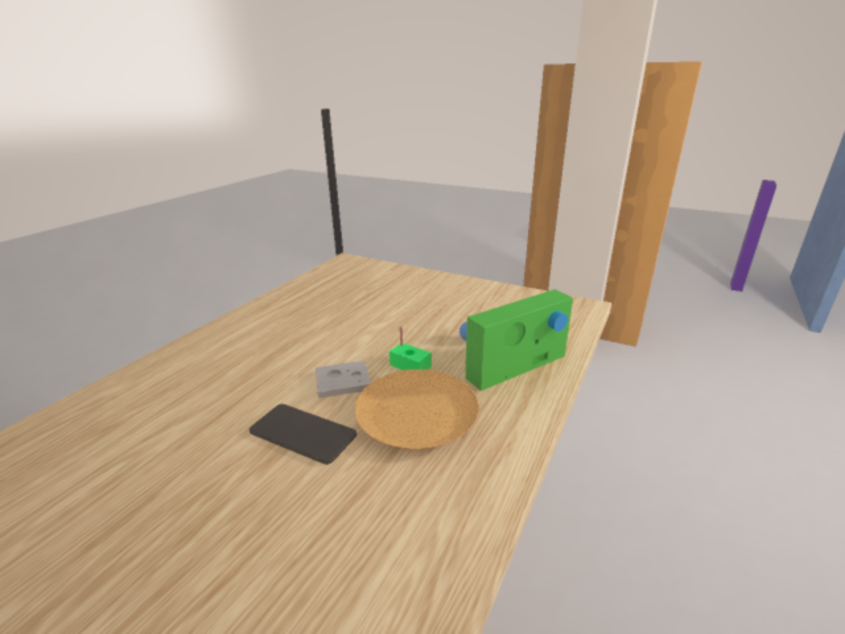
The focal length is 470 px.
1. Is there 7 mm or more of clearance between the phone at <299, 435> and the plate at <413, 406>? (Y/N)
Y
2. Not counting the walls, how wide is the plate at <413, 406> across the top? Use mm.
198
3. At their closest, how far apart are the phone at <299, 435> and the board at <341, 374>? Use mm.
43
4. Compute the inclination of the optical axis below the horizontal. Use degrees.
28
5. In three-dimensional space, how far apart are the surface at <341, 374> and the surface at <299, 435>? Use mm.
160
